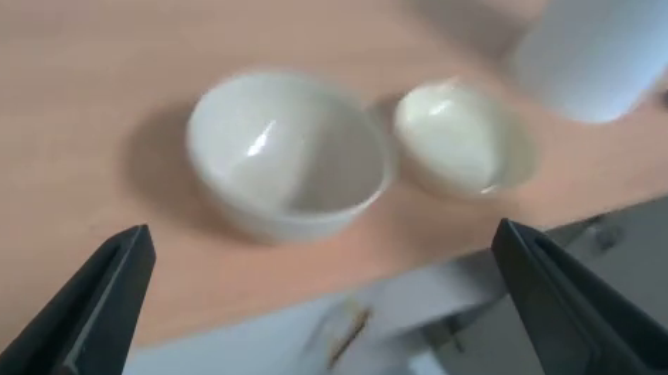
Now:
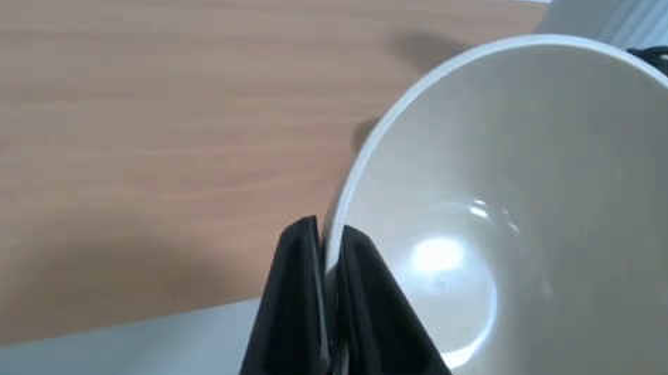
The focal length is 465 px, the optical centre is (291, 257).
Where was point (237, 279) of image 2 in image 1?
[258, 304]
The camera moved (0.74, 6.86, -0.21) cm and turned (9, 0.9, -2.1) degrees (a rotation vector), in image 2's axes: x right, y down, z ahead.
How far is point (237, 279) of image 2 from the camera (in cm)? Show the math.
In image 1: (258, 304)
Lens distortion: small
Without the rotation = (258, 304) rotated by (-9, -0.9, 2.1) degrees = (246, 378)
Disparity in y = 378 - 279 = 99 px
Pixels from centre = 378 - 257 = 121 px
Depth = (focal length * move down - pixels from centre * move ahead) / disparity = (465 * 6.86 - 121 * (-0.21)) / 99 = (3189.9 - (-25.41)) / 99 = 3215.31 / 99 = 32.5 cm
